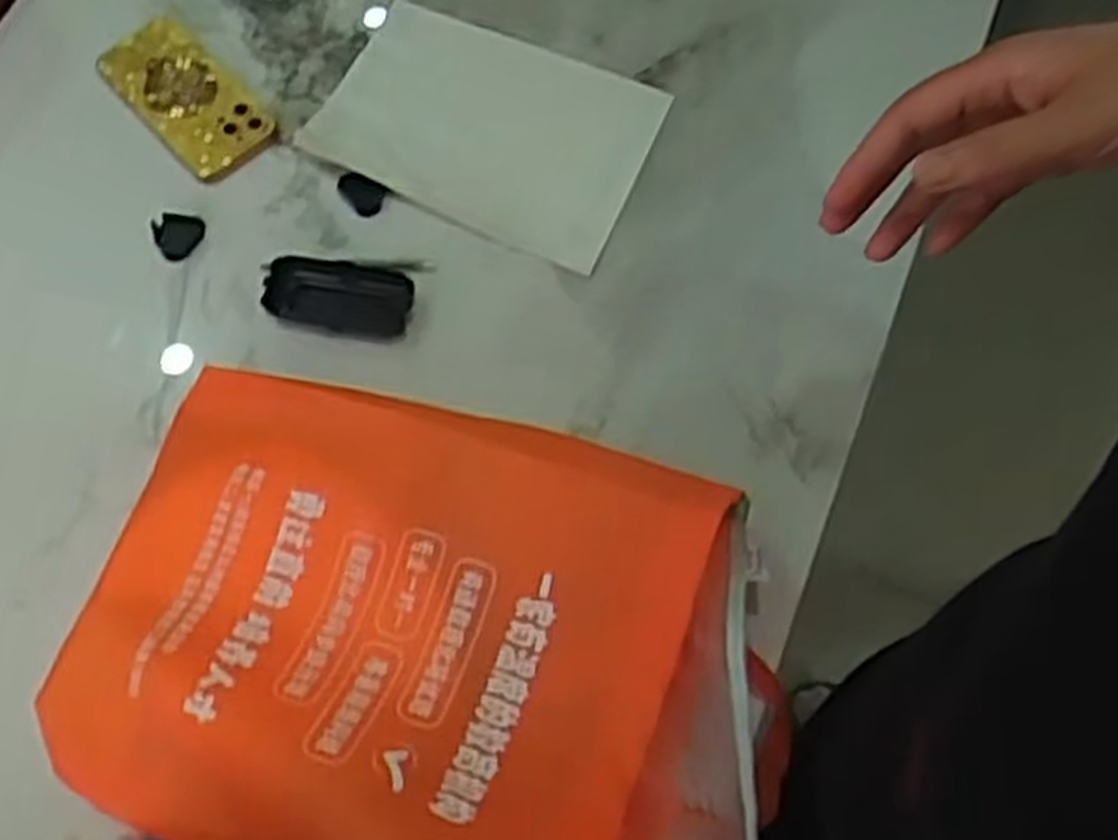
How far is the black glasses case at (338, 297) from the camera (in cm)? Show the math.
Endpoints: (263, 282), (412, 309)
Actual size ≈ 11.6 cm
Size in the image = √((412 - 263)² + (309 - 282)²) = 151 px
Focal length ≈ 1120 px
Depth = focal length · actual size / size in the image = 1120 · 11.6 / 151 = 86.0 cm
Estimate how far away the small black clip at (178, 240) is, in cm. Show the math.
Endpoints: (151, 231), (206, 231)
Actual size ≈ 4.3 cm
Size in the image = 206 - 151 = 55 px
Depth = focal length · actual size / size in the image = 1120 · 4.3 / 55 = 87.6 cm
